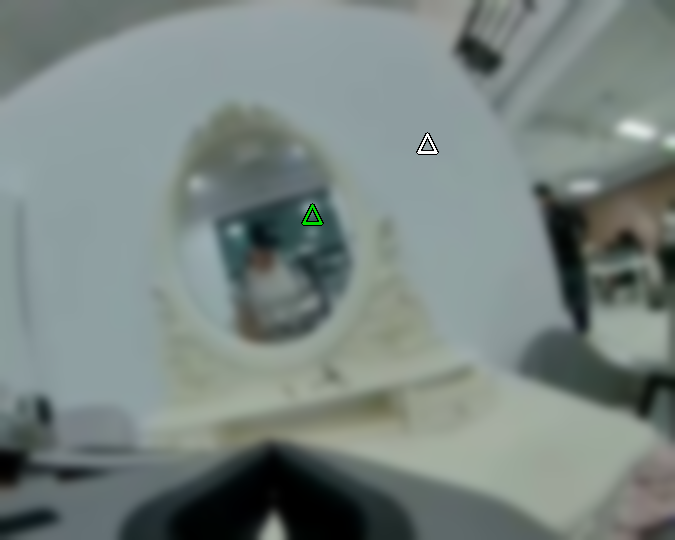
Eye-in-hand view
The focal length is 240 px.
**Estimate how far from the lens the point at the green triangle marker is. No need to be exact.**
Its depth is about 24 inches.

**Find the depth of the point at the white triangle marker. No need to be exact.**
Looks like 27 inches.

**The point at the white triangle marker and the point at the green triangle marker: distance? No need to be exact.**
approx 15 inches

